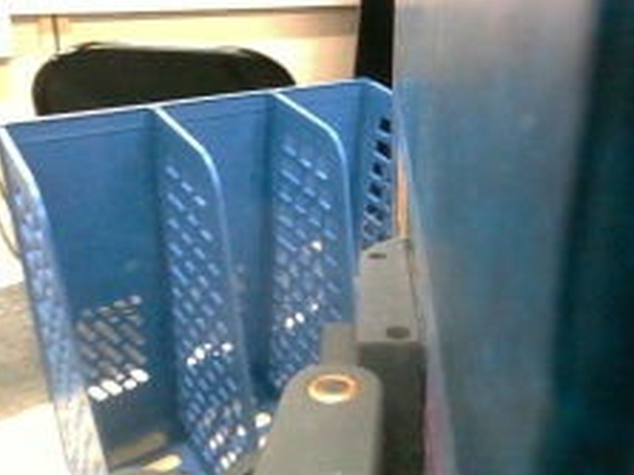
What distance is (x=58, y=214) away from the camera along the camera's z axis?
1.241ft

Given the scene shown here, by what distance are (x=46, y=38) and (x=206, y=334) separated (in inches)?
49.20

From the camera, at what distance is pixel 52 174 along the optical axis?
36.5cm

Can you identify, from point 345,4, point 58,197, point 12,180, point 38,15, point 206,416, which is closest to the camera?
point 12,180

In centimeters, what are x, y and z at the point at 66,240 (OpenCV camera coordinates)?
(-15.0, 0.2, 38.8)

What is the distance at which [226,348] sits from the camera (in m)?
0.373

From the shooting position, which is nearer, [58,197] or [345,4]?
[58,197]

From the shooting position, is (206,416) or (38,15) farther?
(38,15)

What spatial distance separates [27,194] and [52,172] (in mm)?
65

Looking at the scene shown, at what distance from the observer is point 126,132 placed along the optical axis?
37.6cm

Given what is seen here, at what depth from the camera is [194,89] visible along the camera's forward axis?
1092 millimetres

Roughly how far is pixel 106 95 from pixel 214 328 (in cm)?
76.9

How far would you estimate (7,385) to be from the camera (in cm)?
140.1

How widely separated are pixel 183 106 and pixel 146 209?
0.069 metres

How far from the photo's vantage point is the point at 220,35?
167.1cm

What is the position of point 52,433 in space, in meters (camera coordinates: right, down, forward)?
(-0.206, 0.154, 0.501)

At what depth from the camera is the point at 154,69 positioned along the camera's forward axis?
104.5 centimetres

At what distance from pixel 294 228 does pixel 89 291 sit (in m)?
0.139

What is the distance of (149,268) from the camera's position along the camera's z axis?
0.424 metres

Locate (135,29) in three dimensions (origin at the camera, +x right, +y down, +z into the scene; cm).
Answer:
(-42.7, -49.2, 152.1)

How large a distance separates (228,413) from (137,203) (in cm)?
14.5

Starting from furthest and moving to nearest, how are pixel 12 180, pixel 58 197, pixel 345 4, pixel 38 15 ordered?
1. pixel 345 4
2. pixel 38 15
3. pixel 58 197
4. pixel 12 180

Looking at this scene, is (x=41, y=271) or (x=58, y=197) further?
(x=58, y=197)
